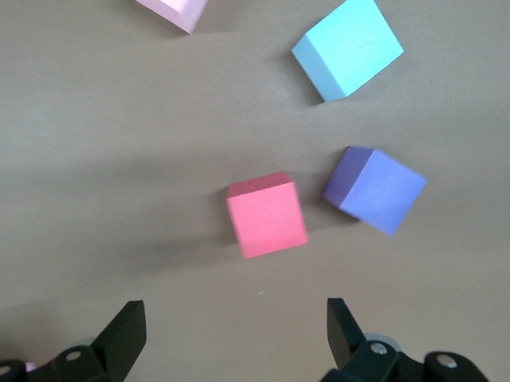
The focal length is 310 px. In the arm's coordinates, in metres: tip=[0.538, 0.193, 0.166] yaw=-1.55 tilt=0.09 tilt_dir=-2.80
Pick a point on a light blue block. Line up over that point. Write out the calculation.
Light blue block: at (348, 48)
Going straight down, the gripper lands at: (239, 232)
Offset right in the picture ≈ 0.091 m
Offset up in the picture ≈ 0.154 m
Picture right, in the arm's axes = (cos(yaw), sin(yaw)) = (cos(-1.55), sin(-1.55)) = (0.021, -1.000)
Picture up, in the arm's axes = (-sin(yaw), cos(yaw)) = (1.000, 0.021)
Move = offset right * picture right + offset up * picture up = 0.091 * (0.021, -1.000) + 0.154 * (1.000, 0.021) = (0.156, -0.088) m
New position = tip + move = (0.538, 0.193) + (0.156, -0.088) = (0.694, 0.105) m
Distance to move = sqrt(0.156^2 + (-0.088)^2) = 0.179 m
Lined up before moving (within 0.02 m)? 0.179 >= 0.02, so no
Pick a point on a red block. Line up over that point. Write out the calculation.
Red block: at (267, 217)
Going straight down, the gripper lands at: (239, 232)
Offset right in the picture ≈ 0.024 m
Offset up in the picture ≈ 0.013 m
Picture right, in the arm's axes = (cos(yaw), sin(yaw)) = (cos(-1.55), sin(-1.55)) = (0.021, -1.000)
Picture up, in the arm's axes = (-sin(yaw), cos(yaw)) = (1.000, 0.021)
Move = offset right * picture right + offset up * picture up = 0.024 * (0.021, -1.000) + 0.013 * (1.000, 0.021) = (0.014, -0.024) m
New position = tip + move = (0.538, 0.193) + (0.014, -0.024) = (0.552, 0.169) m
Distance to move = sqrt(0.014^2 + (-0.024)^2) = 0.028 m
Lined up before moving (within 0.02 m)? 0.028 >= 0.02, so no
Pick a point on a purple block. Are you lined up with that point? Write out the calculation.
Purple block: at (374, 190)
Going straight down, the gripper lands at: (239, 232)
Offset right in the picture ≈ 0.121 m
Offset up in the picture ≈ 0.036 m
Picture right, in the arm's axes = (cos(yaw), sin(yaw)) = (cos(-1.55), sin(-1.55)) = (0.021, -1.000)
Picture up, in the arm's axes = (-sin(yaw), cos(yaw)) = (1.000, 0.021)
Move = offset right * picture right + offset up * picture up = 0.121 * (0.021, -1.000) + 0.036 * (1.000, 0.021) = (0.039, -0.120) m
New position = tip + move = (0.538, 0.193) + (0.039, -0.120) = (0.577, 0.073) m
Distance to move = sqrt(0.039^2 + (-0.120)^2) = 0.126 m
Lined up (within 0.02 m)? 0.126 >= 0.02, so no
